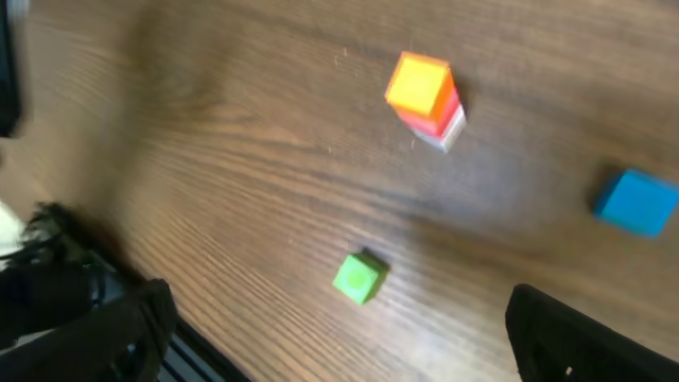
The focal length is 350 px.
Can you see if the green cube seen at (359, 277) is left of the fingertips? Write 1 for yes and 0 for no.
0
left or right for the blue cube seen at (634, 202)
right
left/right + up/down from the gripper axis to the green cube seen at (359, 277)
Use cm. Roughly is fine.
right: 1 centimetre / down: 9 centimetres
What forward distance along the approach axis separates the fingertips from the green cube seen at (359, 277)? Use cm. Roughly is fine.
approximately 11 centimetres
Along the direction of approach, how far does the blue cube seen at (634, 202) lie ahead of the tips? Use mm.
approximately 87 millimetres
